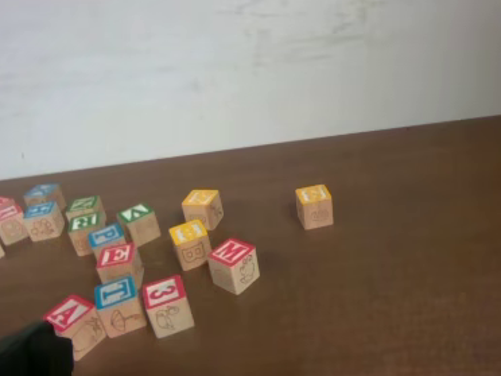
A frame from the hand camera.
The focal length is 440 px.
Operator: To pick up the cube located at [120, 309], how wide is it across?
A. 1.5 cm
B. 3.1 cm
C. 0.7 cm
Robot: B
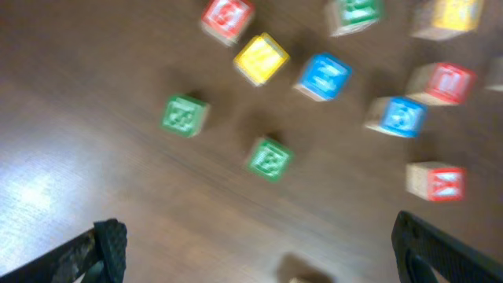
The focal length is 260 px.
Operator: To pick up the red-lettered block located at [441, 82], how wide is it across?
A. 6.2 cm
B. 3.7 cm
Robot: B
